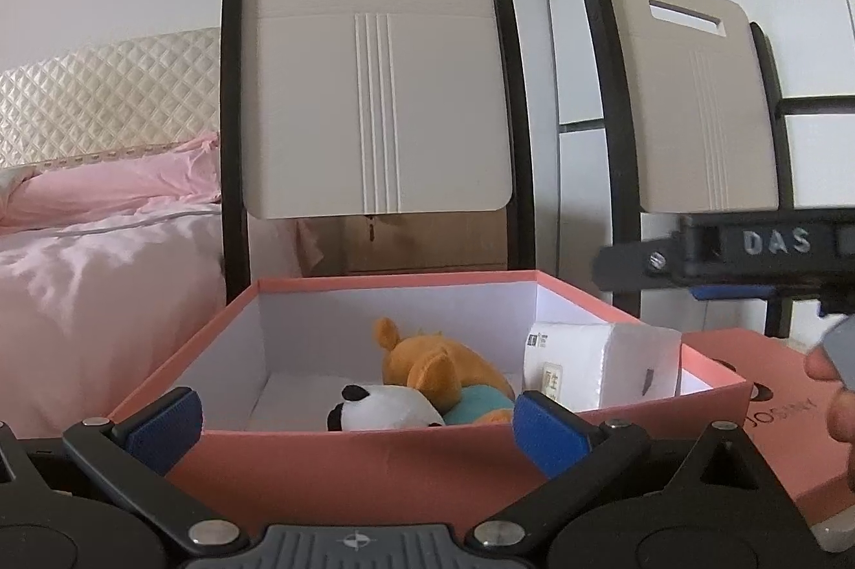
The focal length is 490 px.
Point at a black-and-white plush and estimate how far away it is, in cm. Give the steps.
Position in the image: (369, 408)
Edge pixels: (334, 407), (433, 407)
Apparent size = 433 − 334 = 99 px
Physical size ≈ 5.6 cm
Depth = focal length × physical size / apparent size = 490 × 5.6 / 99 = 27.7 cm
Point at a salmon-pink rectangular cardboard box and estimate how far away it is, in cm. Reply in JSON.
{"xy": [449, 475], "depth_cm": 17.5}
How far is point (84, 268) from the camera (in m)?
0.311
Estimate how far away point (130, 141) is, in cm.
121.2
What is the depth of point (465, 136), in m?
0.511
